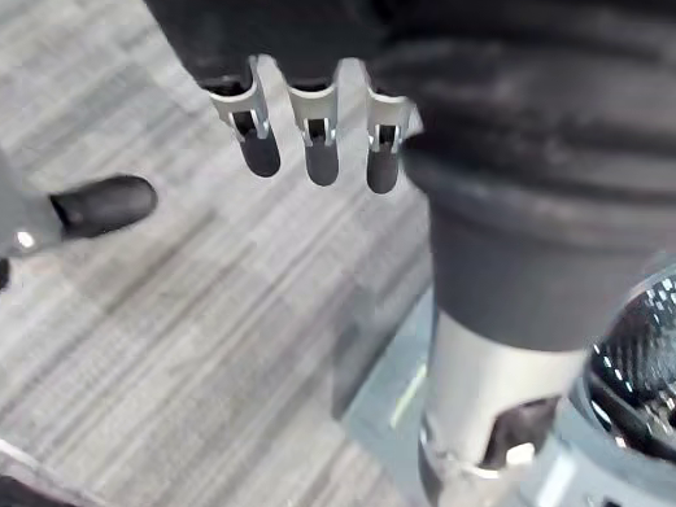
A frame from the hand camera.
The estimated depth of the spot at pixel [153, 154] from the camera is 22.4 inches.
In camera coordinates, the spot at pixel [210, 388] has a depth of 22.5 inches.
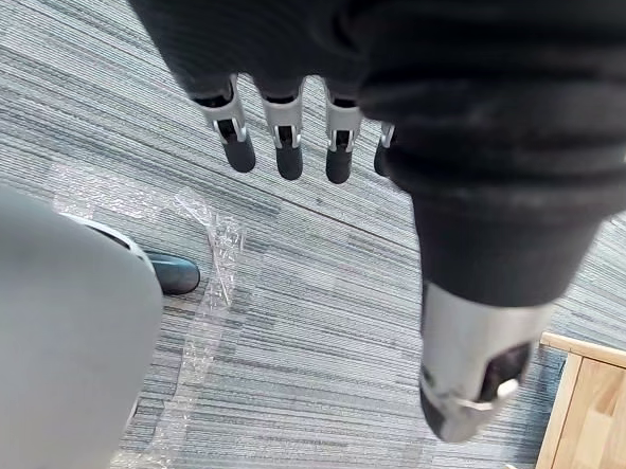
The estimated depth of the spot at pixel [486, 1] from the camera is 1.5 inches.
In camera coordinates, the spot at pixel [73, 404] has a depth of 6.8 inches.
